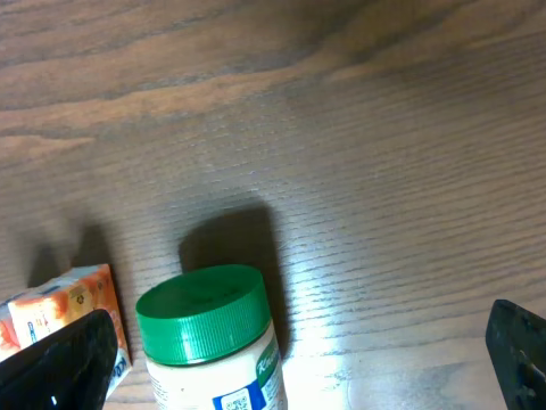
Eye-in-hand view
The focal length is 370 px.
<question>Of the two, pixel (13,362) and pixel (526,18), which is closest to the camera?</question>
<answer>Pixel (13,362)</answer>
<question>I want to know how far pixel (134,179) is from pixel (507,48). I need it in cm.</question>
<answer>Approx. 21.7 cm</answer>
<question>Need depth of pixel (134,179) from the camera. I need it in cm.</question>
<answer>Approx. 22.2 cm</answer>
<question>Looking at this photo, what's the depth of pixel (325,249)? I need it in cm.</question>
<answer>Approx. 21.6 cm</answer>
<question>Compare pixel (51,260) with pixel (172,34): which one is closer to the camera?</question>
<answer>Pixel (172,34)</answer>
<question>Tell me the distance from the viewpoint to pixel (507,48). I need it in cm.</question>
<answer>Approx. 18.3 cm</answer>
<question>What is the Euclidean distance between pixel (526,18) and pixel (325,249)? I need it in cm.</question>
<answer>Approx. 16.0 cm</answer>
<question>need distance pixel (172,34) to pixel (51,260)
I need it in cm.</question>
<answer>Approx. 15.7 cm</answer>
